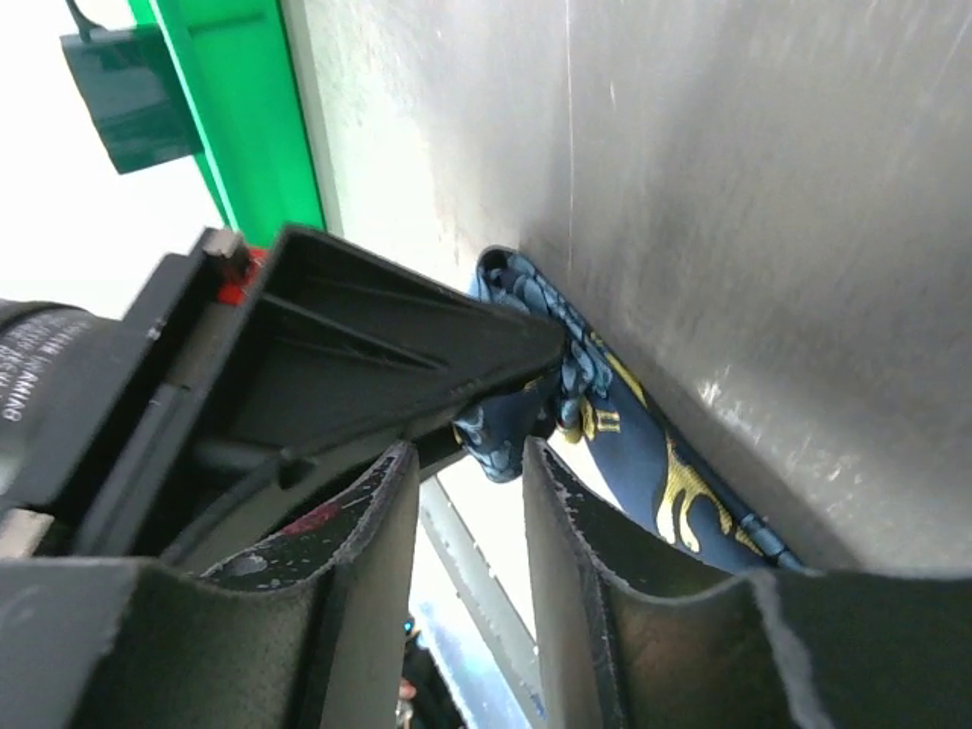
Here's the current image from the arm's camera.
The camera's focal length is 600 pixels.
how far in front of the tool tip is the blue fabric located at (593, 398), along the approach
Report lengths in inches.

0.8in.

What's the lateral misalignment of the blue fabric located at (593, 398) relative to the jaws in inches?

Maybe 1.3in to the right.

